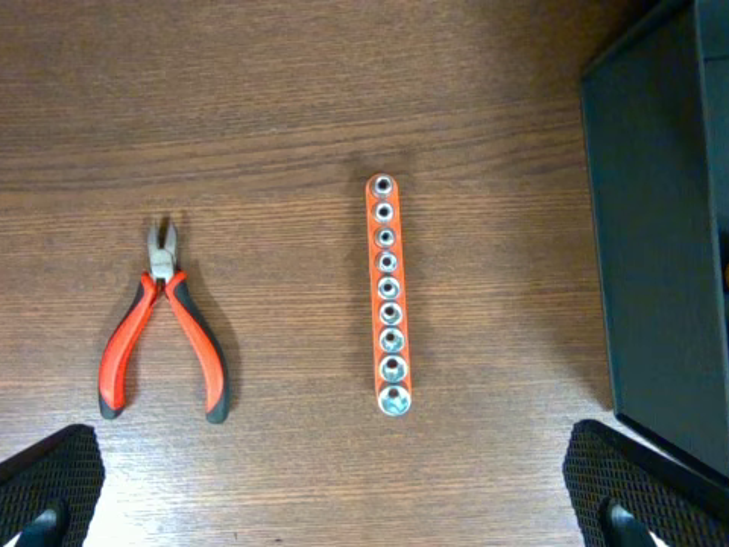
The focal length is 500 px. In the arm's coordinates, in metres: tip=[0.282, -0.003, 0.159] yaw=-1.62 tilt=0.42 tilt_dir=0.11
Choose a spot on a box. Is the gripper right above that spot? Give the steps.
Box: at (702, 90)
Spot straight below the gripper: (357, 326)
Error right in the picture ≈ 0.123 m
Error up in the picture ≈ 0.097 m
Picture right, in the arm's axes = (cos(yaw), sin(yaw)) = (cos(-1.62), sin(-1.62)) = (-0.049, -0.999)
Picture up, in the arm's axes = (-sin(yaw), cos(yaw)) = (0.999, -0.049)
Move = error right × picture right + error up × picture up = 0.123 × (-0.049, -0.999) + 0.097 × (0.999, -0.049) = (0.091, -0.128) m
Target = tip + move = (0.282, -0.003) + (0.091, -0.128) = (0.373, -0.131) m
Length of the move = √(0.091² + (-0.128)²) = 0.157 m
Lined up (within 0.02 m)? 0.157 ≥ 0.02, so no
